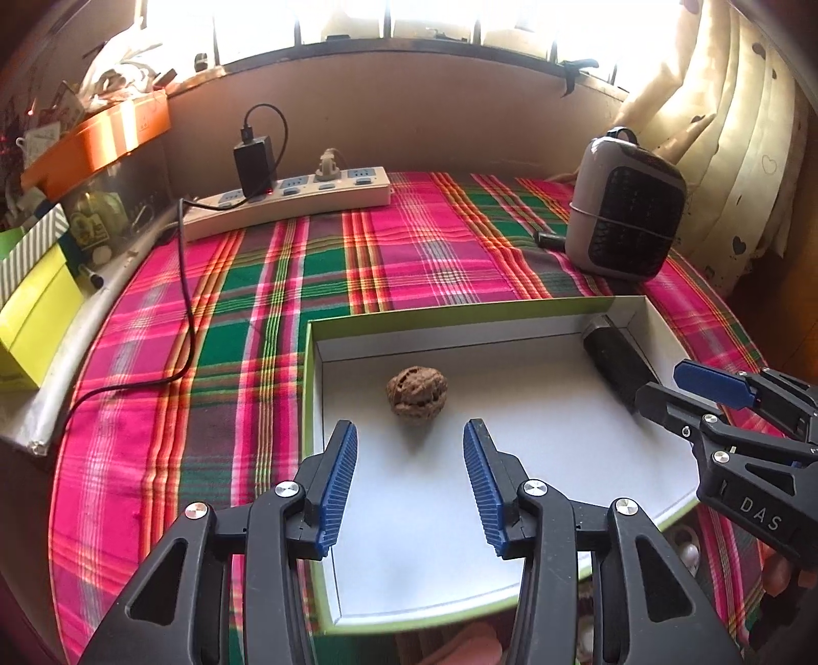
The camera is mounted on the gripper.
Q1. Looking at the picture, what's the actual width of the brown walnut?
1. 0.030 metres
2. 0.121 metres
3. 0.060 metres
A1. 1

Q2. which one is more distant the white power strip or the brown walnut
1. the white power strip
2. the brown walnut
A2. 1

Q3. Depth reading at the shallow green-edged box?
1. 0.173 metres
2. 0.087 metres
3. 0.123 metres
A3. 1

